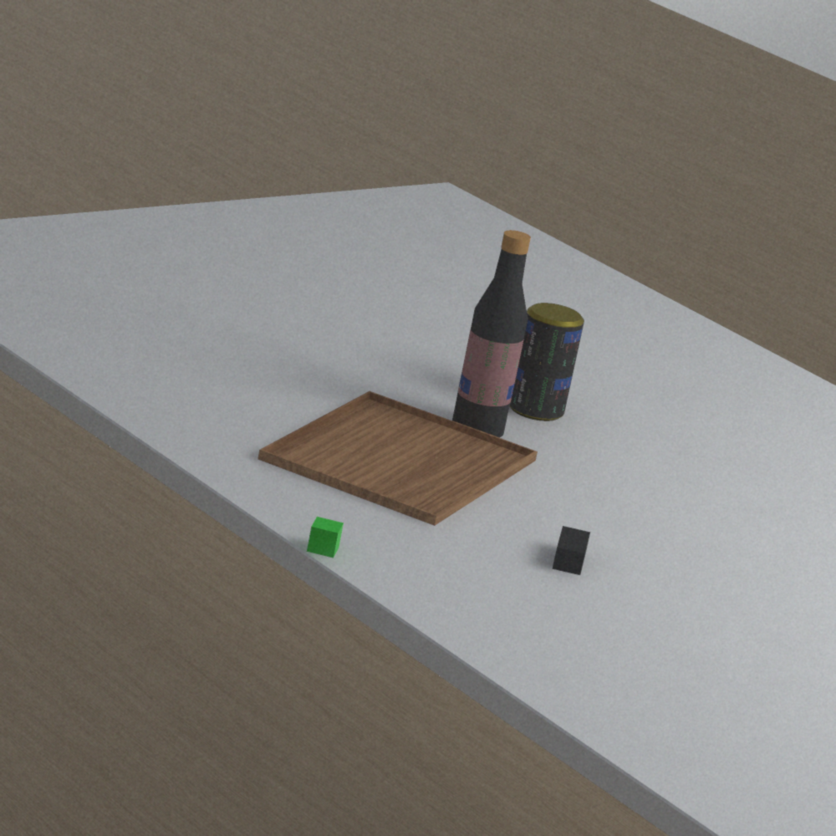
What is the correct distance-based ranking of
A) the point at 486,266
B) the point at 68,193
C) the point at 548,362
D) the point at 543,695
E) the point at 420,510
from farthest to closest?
1. the point at 68,193
2. the point at 486,266
3. the point at 548,362
4. the point at 420,510
5. the point at 543,695

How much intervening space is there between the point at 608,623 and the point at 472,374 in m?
0.46

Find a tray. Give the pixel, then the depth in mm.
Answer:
[399, 456], 3242 mm

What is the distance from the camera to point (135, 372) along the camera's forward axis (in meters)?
3.34

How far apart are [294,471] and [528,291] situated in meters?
0.77

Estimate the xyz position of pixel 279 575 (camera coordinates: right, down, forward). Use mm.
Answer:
(-221, 251, 4804)

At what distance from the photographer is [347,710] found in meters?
4.42

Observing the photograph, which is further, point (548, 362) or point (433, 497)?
point (548, 362)

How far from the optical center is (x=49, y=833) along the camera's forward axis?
3.94 metres

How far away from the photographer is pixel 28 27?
7.51 meters

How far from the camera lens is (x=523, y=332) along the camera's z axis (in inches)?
130.48

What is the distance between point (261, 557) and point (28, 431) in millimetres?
548

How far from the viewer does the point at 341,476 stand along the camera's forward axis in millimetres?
3164

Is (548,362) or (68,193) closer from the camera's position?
(548,362)

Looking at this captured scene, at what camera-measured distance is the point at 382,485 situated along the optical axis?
3.16 metres

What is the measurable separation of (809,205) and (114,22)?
1833 mm

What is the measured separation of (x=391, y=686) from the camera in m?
4.51

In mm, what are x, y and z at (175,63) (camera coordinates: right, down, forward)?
(-600, -877, 7450)

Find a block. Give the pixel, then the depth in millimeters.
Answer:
[324, 537], 2970 millimeters
